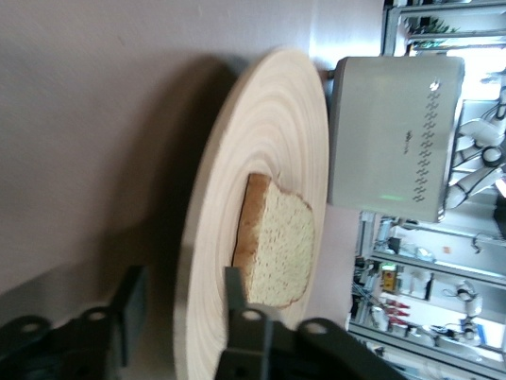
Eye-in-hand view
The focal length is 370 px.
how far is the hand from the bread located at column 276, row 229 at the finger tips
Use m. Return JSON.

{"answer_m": 0.158}

